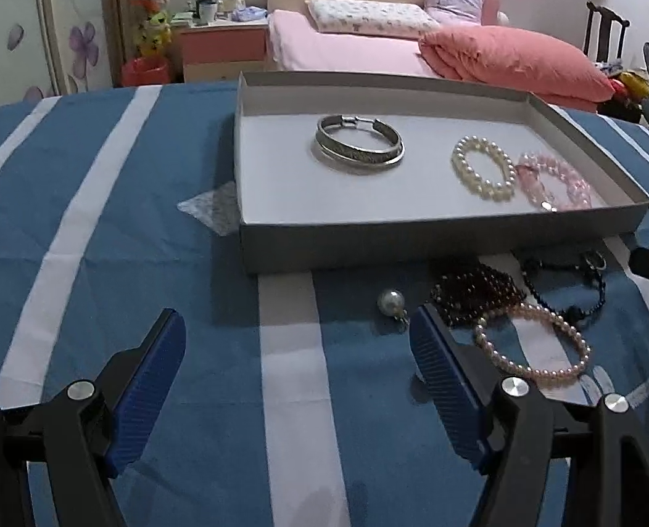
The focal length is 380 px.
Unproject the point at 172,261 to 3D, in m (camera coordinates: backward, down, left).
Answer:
(-0.195, 0.000, 0.082)

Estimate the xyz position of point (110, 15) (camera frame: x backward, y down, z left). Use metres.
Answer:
(-1.511, -1.328, 1.167)

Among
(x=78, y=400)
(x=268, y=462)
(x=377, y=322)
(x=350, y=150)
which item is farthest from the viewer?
(x=350, y=150)

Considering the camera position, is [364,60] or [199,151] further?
[364,60]

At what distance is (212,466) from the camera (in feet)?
0.42

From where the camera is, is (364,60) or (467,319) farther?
(364,60)

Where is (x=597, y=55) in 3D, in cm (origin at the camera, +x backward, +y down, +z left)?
(-184.6, -134.3, -195.7)

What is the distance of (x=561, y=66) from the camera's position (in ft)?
3.46

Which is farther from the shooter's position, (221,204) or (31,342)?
(221,204)

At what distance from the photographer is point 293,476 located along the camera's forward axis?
0.426 feet

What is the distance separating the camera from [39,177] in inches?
9.11

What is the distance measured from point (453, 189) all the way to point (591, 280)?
0.402ft

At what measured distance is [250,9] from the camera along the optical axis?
5.445ft

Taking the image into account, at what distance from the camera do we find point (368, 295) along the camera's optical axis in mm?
194

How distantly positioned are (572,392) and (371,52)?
155.0 cm

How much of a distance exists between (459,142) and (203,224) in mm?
222

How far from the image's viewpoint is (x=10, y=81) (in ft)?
2.64

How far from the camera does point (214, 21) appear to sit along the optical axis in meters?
1.58

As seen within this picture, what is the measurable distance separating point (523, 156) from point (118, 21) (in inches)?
87.40

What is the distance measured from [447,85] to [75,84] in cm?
160.6

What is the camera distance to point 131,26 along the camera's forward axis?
1612 millimetres

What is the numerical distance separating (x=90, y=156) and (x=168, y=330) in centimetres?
23.5

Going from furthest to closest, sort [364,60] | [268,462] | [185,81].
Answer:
1. [185,81]
2. [364,60]
3. [268,462]
